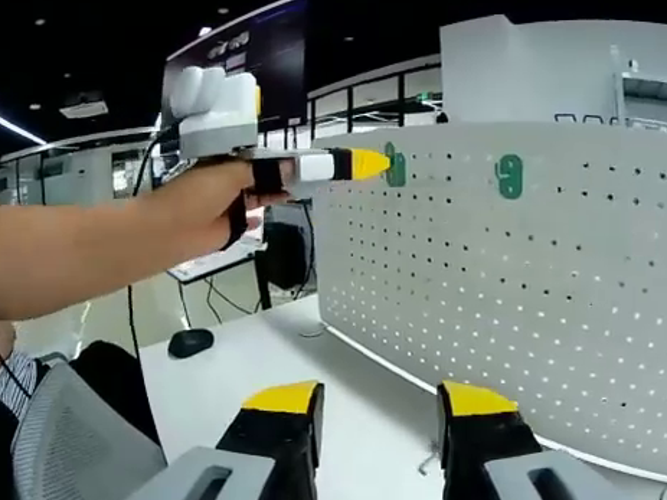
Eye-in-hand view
camera depth of pixel x=369, y=306 - 48.6 cm
distance from camera to pixel x=310, y=360 - 51.0 cm
depth order pixel x=430, y=408 vs pixel x=598, y=110 - farther - pixel x=598, y=110
depth of pixel x=418, y=91 - 354.7 cm
lens-to-pixel x=584, y=388 distance - 21.6 cm
real distance pixel x=584, y=388 to pixel x=369, y=306 - 34.2 cm
